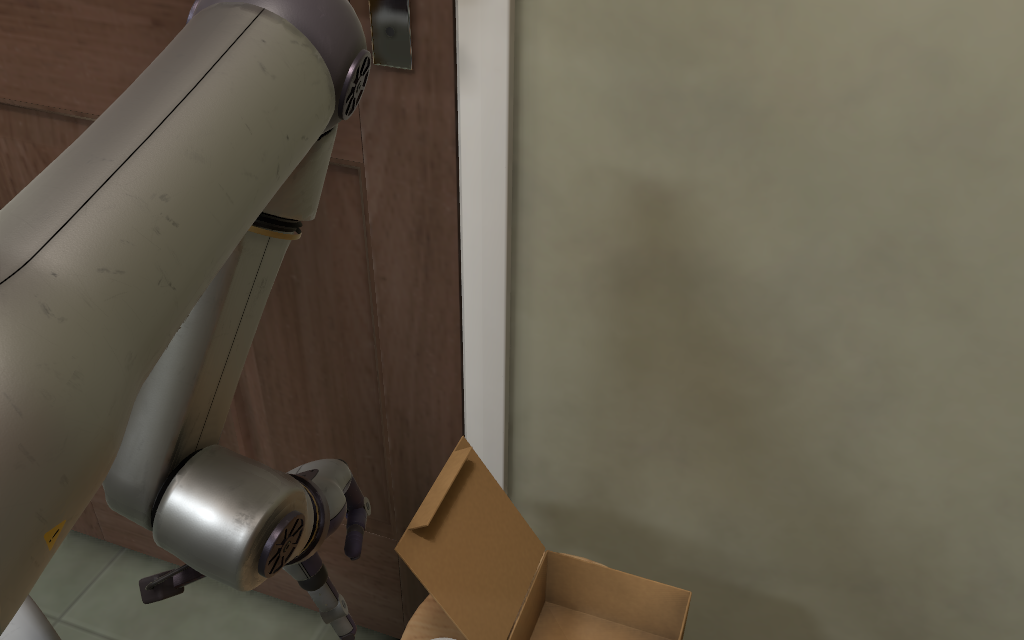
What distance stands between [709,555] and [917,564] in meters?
0.227

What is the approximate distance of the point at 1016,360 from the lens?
0.820m

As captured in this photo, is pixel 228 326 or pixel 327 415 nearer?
pixel 228 326

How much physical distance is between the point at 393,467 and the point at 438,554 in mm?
426

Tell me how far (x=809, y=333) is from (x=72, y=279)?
27.68 inches

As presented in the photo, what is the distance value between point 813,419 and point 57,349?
775 millimetres

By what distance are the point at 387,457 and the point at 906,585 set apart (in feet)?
2.093

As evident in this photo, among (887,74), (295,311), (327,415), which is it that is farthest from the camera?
(327,415)

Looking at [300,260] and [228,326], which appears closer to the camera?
[228,326]

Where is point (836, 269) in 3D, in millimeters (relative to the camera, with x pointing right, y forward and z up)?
(295, 832, 46)

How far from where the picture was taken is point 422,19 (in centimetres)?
84.0

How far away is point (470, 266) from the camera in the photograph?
95.9 centimetres

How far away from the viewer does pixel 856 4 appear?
27.79 inches

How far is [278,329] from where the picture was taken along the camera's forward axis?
44.87 inches

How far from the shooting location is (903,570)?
99.7cm

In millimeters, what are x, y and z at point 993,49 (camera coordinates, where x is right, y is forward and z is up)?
(363, 690, 204)

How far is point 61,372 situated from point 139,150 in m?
0.112

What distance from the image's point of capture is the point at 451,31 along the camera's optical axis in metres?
0.837

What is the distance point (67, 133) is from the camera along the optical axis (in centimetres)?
108.7

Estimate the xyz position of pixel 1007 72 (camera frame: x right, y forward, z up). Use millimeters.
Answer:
(377, 696, 188)

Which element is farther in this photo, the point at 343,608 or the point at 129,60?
the point at 129,60

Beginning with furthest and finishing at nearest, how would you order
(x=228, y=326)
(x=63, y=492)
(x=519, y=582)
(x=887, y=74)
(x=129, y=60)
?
(x=129, y=60) > (x=519, y=582) > (x=887, y=74) > (x=228, y=326) > (x=63, y=492)

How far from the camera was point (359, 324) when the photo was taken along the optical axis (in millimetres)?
1094
